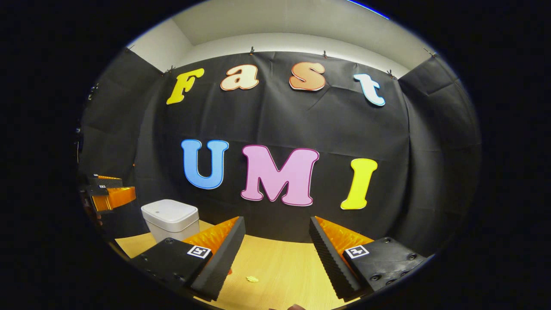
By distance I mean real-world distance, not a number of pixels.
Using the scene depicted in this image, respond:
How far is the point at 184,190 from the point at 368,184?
1090 millimetres

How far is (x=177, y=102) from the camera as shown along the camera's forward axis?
2.352 ft

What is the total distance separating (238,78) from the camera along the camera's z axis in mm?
666

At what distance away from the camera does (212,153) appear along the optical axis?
2.226ft

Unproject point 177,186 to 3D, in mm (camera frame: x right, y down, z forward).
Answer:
(-663, 211, 735)

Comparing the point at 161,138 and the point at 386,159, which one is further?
the point at 161,138

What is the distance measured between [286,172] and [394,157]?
0.63m

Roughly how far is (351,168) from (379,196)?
280 millimetres

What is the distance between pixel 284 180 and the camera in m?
0.65

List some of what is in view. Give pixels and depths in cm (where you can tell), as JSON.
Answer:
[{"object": "can", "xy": [171, 221], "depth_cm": 30.3}, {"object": "small yellowish crumpled paper", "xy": [252, 279]}]

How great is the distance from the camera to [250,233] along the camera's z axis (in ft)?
2.35

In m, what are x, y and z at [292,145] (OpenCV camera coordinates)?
(0.076, -0.070, 0.642)

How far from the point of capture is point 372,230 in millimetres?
595

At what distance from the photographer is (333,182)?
0.62 meters

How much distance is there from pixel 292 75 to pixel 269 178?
65.5 cm

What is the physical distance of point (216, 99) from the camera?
665 mm
